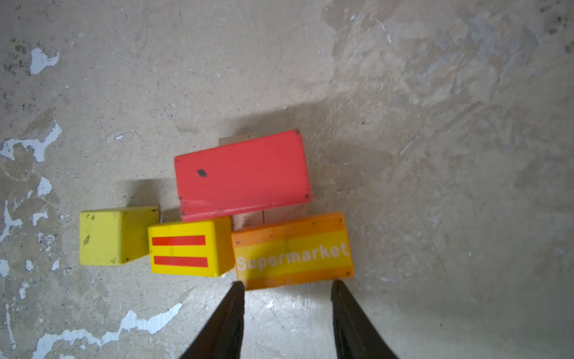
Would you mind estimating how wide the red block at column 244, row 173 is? 2.9 cm
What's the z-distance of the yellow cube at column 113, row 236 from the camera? 11.5 cm
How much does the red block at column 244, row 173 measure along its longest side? 5.9 cm
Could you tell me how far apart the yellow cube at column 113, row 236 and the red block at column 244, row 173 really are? 9.1 cm
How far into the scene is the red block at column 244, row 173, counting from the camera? 8.7 cm
